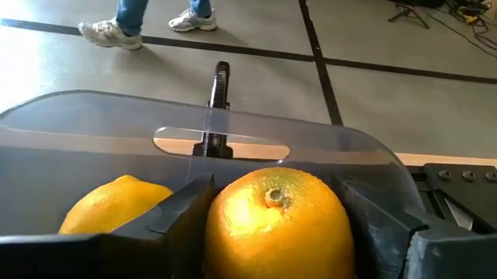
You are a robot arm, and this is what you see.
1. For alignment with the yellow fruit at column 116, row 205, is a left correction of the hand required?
Yes.
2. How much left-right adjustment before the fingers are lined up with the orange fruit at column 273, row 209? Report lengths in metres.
Left by 0.005 m.
